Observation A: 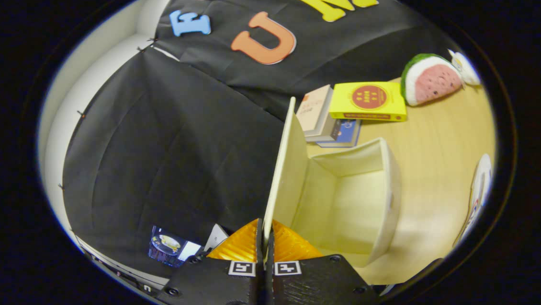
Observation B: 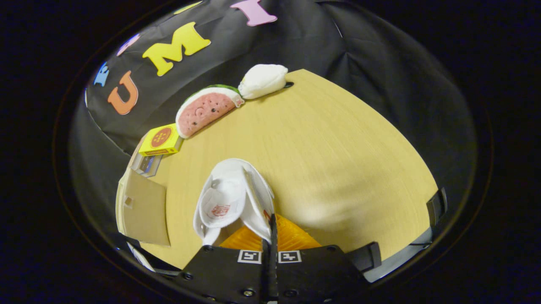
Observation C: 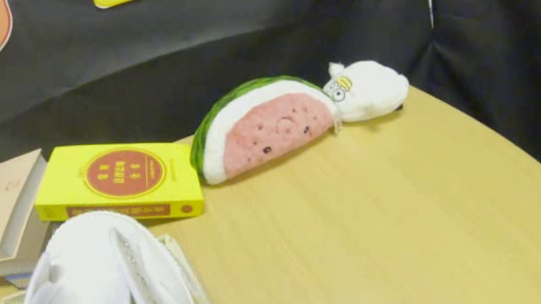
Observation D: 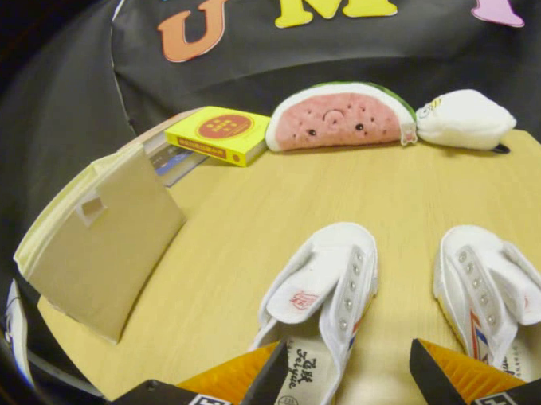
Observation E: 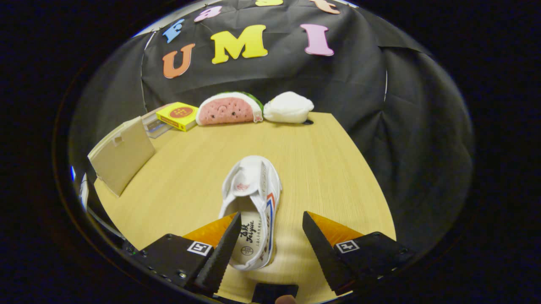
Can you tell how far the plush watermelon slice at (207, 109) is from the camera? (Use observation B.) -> Roughly 41.7cm.
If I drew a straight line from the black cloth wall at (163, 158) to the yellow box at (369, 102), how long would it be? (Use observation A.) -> My estimate is 98.1cm.
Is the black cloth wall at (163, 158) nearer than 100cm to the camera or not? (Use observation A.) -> yes
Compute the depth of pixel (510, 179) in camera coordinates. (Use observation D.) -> Its depth is about 26.3cm.
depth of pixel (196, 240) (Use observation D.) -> Looks like 38.5cm.
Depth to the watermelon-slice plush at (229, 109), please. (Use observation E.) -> Around 48.4cm.
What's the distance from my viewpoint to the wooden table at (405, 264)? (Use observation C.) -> Roughly 37.8cm from the viewpoint.
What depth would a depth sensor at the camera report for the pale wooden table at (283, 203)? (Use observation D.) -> About 38.6cm.
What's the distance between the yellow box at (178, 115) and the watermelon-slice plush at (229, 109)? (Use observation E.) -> approx 30.3cm
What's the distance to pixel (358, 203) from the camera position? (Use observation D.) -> Somewhere near 33.0cm.
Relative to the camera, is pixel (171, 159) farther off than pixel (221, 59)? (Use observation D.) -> no
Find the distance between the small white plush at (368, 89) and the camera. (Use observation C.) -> Approximately 62.3cm.
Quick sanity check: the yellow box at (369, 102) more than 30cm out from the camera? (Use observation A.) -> yes
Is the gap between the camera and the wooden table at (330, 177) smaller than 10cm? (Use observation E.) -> no
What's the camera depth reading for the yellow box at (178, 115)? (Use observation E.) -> Roughly 51.7cm.
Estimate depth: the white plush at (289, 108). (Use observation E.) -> Maybe 44.6cm.
